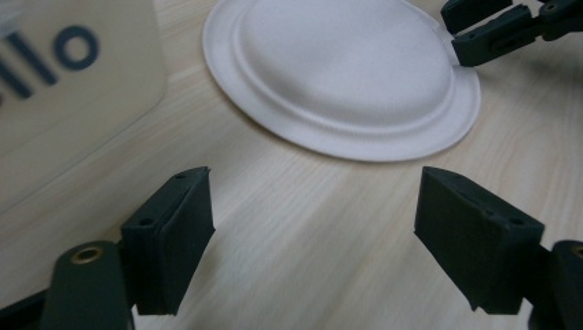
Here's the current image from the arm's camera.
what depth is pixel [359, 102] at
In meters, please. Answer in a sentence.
In this image, the depth of pixel [359, 102] is roughly 0.160 m.
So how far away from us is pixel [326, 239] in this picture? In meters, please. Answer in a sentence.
Along the camera's viewing axis, pixel [326, 239] is 0.130 m out.
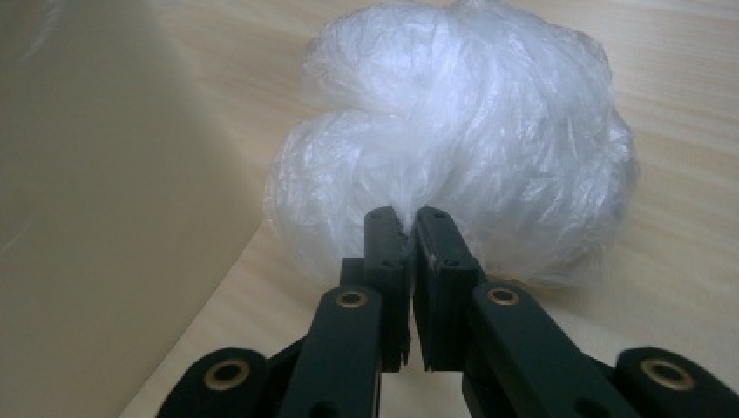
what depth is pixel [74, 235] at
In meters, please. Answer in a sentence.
In this image, the depth of pixel [74, 235] is roughly 0.110 m.
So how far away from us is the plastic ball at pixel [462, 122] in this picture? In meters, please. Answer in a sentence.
Along the camera's viewing axis, the plastic ball at pixel [462, 122] is 0.113 m out.
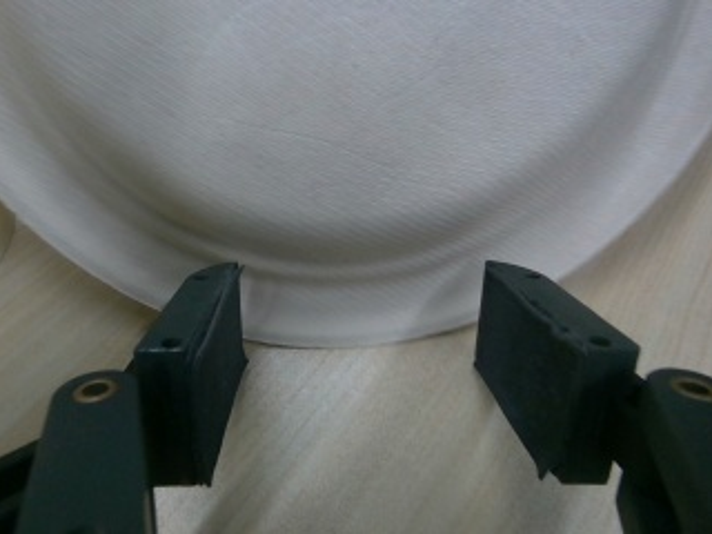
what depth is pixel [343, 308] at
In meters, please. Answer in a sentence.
In this image, the depth of pixel [343, 308] is roughly 0.100 m.
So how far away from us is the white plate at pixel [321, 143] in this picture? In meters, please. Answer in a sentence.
Along the camera's viewing axis, the white plate at pixel [321, 143] is 0.092 m out.
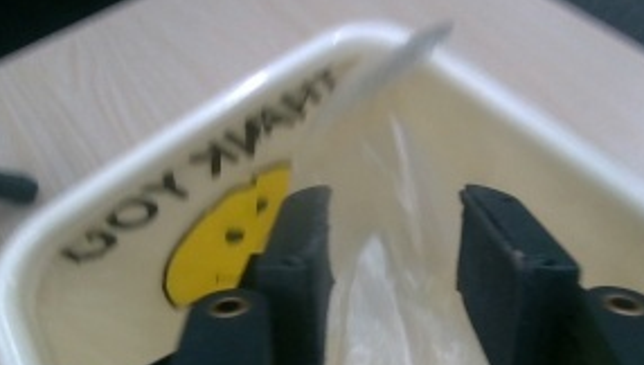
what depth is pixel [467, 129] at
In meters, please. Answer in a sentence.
In this image, the depth of pixel [467, 129] is roughly 0.171 m.
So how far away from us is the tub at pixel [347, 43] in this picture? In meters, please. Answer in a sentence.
Along the camera's viewing axis, the tub at pixel [347, 43] is 0.178 m out.
